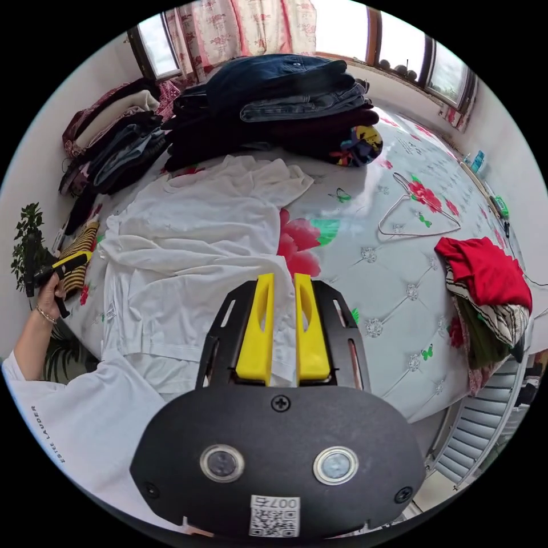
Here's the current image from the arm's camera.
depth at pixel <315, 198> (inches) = 11
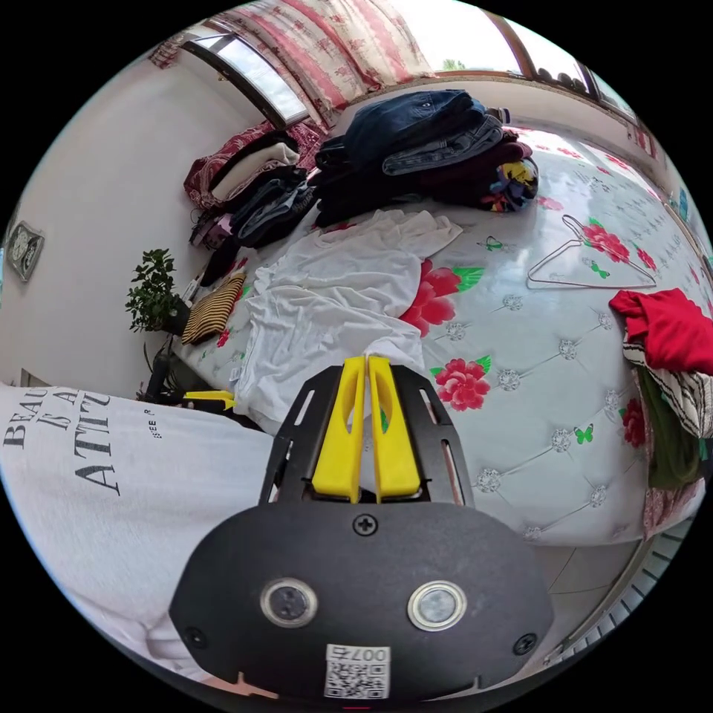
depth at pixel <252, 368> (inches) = 16
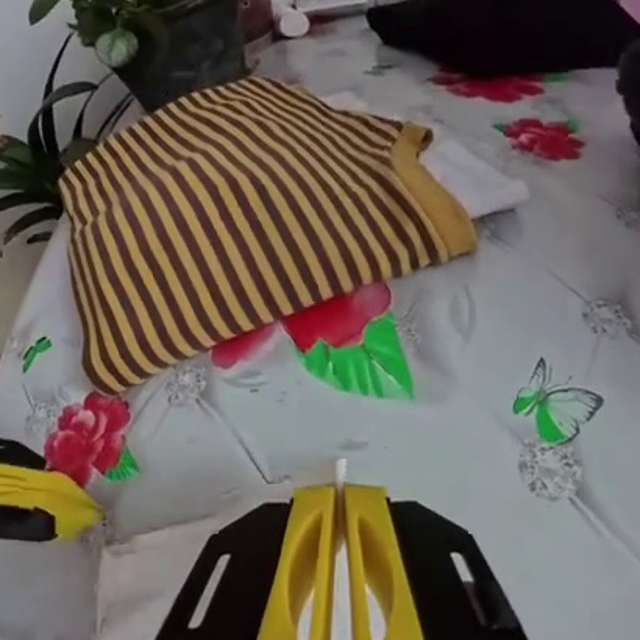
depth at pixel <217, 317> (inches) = 10
